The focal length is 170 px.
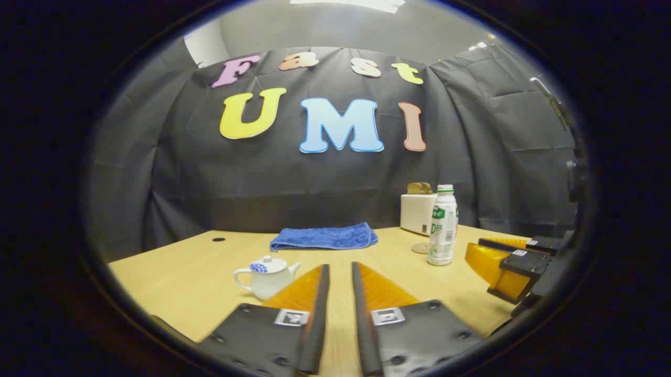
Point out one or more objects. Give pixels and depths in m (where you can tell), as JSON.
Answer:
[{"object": "water bottle", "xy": [442, 226]}, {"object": "folded blue towel", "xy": [324, 237], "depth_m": 0.557}, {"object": "wooden bench", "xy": [173, 277]}, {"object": "white teapot", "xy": [267, 276], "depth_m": 0.224}, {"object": "round coaster", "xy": [421, 247], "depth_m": 0.445}, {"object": "white toaster", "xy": [418, 212], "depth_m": 0.595}]

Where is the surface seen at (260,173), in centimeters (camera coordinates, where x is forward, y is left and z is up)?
(69.3, 34.1, 10.4)

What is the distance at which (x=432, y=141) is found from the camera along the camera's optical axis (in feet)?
2.554

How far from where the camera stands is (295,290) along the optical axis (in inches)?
3.85

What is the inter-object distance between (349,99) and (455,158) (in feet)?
2.188

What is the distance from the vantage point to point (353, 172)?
731mm

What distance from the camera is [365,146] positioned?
737 millimetres

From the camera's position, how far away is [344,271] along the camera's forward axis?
1.176 ft

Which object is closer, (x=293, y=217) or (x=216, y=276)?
(x=216, y=276)

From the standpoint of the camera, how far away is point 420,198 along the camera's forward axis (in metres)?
0.573

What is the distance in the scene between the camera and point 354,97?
742 millimetres

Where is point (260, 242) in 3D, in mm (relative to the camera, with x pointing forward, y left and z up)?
(584, 297, -217)

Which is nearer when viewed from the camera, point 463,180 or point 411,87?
point 463,180

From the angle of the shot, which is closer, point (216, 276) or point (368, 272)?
point (368, 272)

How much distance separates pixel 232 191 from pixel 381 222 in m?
0.719

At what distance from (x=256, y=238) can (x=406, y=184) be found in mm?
745

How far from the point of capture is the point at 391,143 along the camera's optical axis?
2.472 feet

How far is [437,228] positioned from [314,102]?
0.801m
